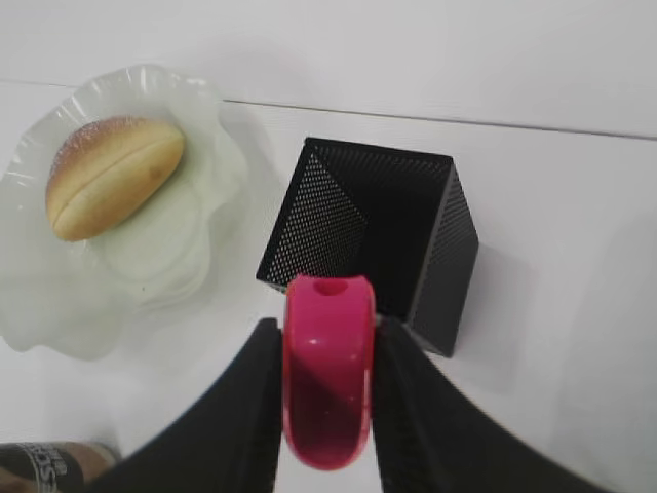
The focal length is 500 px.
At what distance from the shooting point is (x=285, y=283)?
0.240 m

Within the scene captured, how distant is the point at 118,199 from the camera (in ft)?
1.205

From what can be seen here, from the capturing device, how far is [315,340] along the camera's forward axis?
0.338 feet

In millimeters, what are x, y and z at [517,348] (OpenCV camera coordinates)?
(100, 65, 270)

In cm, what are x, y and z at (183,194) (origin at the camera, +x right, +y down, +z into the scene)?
(-11.5, -2.6, 39.4)

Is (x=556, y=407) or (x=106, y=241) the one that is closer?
(x=556, y=407)

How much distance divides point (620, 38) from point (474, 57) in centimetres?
8.7

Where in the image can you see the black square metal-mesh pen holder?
[382, 231]

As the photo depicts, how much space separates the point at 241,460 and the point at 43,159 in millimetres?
407

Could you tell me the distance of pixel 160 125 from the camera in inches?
14.73

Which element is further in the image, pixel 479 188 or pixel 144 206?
pixel 144 206

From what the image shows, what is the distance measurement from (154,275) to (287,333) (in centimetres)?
29.8

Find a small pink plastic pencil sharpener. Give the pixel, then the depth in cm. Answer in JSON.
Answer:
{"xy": [326, 364], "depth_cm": 10.3}

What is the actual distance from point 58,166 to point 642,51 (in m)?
0.392

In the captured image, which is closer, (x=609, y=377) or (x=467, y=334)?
(x=609, y=377)

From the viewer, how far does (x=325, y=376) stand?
0.338 ft

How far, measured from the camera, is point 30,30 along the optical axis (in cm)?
56.2

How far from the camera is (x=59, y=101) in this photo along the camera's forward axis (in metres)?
0.498

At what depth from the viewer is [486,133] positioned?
12.69 inches
